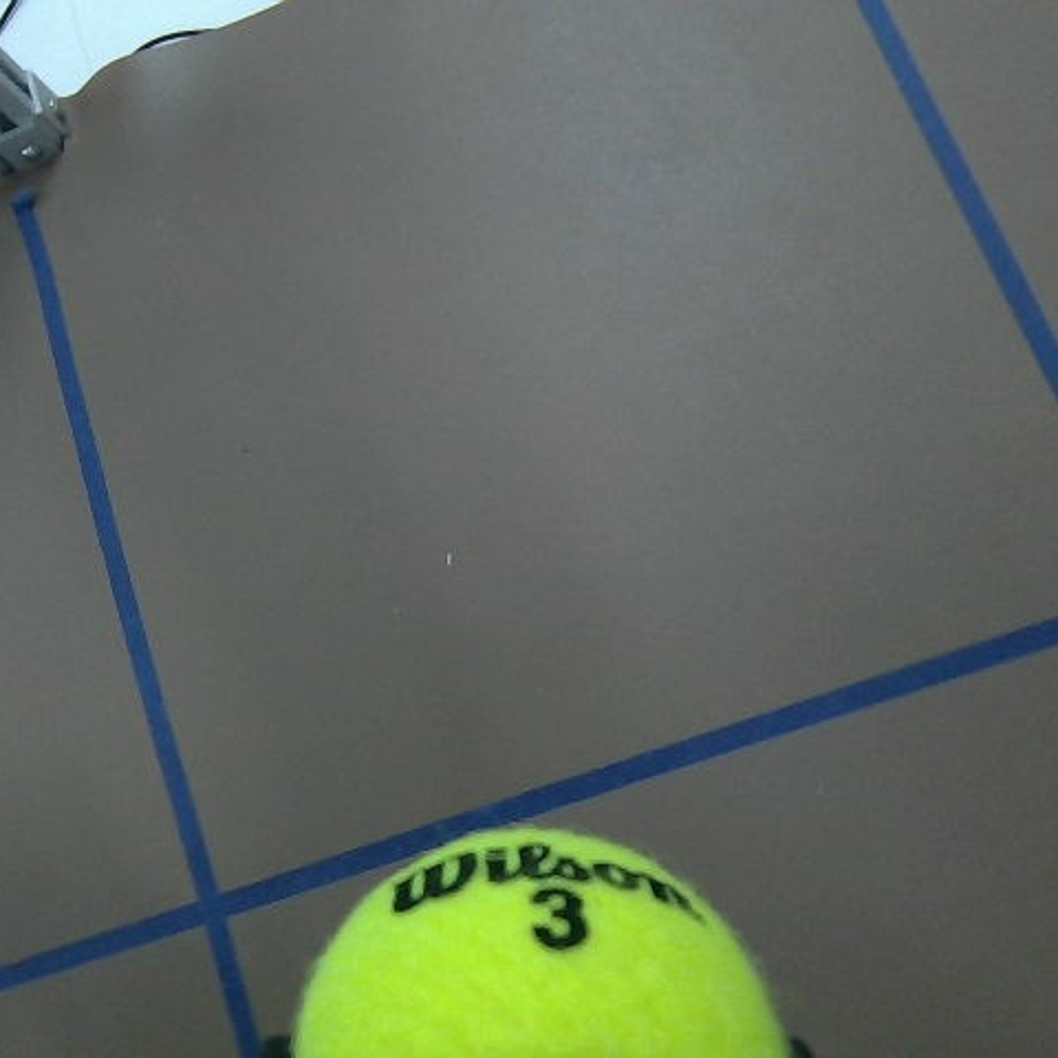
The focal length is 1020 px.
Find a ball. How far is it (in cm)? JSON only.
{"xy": [525, 942], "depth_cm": 12.4}
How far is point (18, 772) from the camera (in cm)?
46.1
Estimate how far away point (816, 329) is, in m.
0.418
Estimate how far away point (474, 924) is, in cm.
12.7
